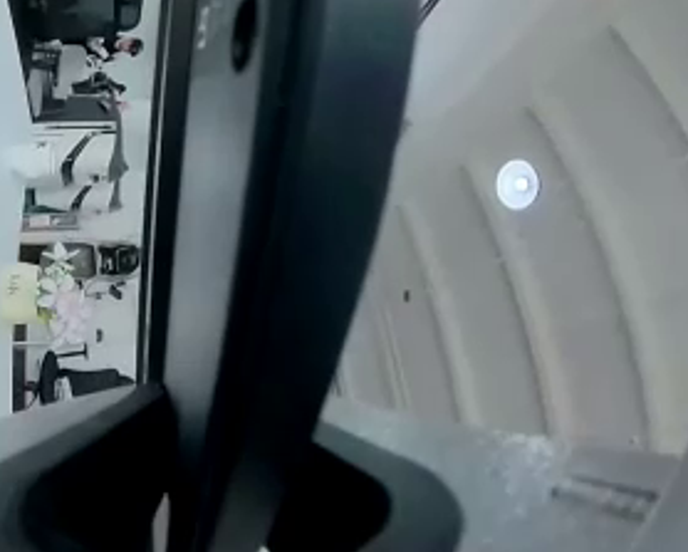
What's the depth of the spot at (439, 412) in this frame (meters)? 5.714 meters
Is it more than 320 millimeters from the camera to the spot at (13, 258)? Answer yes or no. yes
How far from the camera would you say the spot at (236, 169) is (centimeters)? 5.8 centimeters
